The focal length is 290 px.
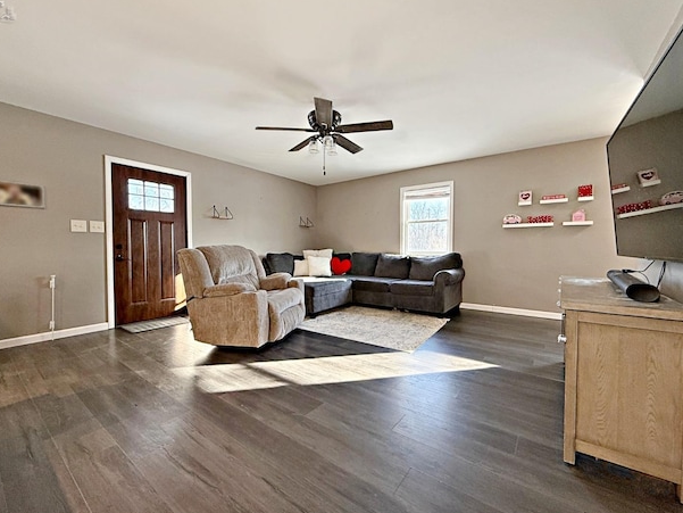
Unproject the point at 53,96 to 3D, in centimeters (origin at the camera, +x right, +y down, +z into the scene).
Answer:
(-276, -154, 272)

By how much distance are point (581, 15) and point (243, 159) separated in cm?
428

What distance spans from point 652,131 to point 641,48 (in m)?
1.31

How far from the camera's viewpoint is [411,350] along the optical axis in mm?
2825

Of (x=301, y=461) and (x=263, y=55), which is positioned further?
(x=263, y=55)

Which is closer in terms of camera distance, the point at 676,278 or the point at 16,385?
the point at 676,278

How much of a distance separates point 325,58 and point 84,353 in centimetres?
344

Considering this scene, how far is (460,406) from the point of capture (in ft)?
6.09

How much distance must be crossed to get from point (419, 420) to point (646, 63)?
10.5ft

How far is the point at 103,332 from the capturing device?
340cm

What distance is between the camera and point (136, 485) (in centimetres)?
122

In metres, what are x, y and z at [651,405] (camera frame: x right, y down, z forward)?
(1.30, 0.62, 1.22)

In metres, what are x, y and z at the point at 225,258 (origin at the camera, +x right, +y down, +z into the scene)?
(-1.32, 0.03, 3.25)

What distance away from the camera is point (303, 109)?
118 inches

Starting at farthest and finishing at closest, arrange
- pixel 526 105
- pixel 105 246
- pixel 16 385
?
pixel 105 246 → pixel 526 105 → pixel 16 385

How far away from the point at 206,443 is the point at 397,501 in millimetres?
994

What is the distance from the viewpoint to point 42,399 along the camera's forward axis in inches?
74.8

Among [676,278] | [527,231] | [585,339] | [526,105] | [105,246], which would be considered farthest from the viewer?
[527,231]

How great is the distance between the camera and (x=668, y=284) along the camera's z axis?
1.73 m

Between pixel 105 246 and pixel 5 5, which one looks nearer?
pixel 5 5

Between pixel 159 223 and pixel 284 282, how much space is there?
6.78 feet

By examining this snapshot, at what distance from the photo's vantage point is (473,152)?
4401 mm

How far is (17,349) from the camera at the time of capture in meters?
2.83
